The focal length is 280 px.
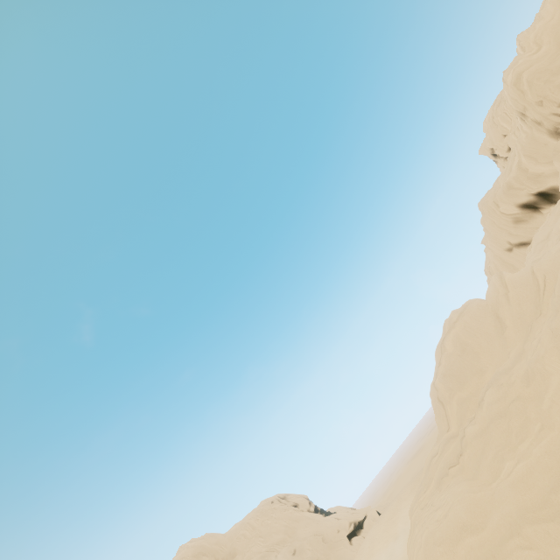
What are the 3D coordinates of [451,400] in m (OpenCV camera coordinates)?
(10.47, 7.37, 17.14)

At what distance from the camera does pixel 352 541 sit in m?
49.2

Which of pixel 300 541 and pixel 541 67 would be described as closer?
pixel 541 67

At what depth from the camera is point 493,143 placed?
35.6m

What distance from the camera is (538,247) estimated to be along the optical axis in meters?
21.2

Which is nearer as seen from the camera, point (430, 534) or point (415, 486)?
point (430, 534)

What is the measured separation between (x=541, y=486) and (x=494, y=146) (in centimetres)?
3914

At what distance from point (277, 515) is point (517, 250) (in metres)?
65.6

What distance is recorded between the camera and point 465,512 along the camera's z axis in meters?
11.9

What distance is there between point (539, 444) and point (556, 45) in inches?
1136

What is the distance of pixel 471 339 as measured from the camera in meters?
17.3

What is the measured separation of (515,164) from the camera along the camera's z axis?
25.9 meters

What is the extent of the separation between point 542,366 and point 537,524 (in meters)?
6.06

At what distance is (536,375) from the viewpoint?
41.8 feet

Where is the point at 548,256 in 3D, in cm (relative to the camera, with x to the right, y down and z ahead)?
(1396, -121, 1457)

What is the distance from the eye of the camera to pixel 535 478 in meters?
11.1

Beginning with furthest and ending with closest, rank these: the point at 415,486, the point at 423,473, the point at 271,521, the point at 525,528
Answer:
the point at 271,521, the point at 415,486, the point at 423,473, the point at 525,528

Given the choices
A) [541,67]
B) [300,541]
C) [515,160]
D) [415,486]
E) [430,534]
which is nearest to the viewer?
[430,534]

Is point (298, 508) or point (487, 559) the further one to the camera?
point (298, 508)

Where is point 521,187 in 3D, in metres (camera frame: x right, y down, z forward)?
(21.82, -8.32, 25.25)

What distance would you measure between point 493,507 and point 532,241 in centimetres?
2333

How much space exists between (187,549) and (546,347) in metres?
81.8

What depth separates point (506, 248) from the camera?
29312 mm
